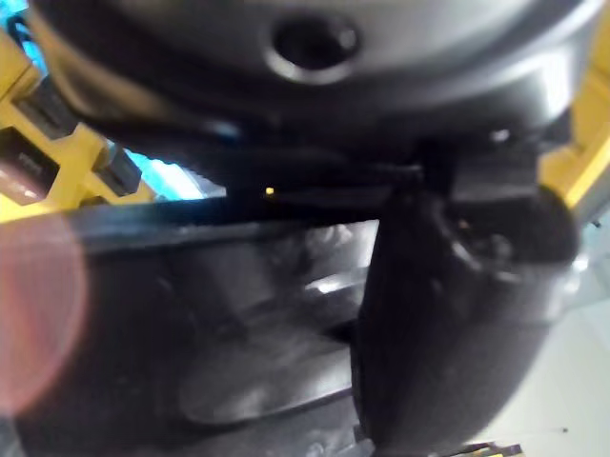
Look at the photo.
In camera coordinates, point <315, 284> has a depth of 78 mm.
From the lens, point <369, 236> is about 80 mm away.
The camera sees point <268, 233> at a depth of 72 mm.
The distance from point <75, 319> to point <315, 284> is 55 mm.
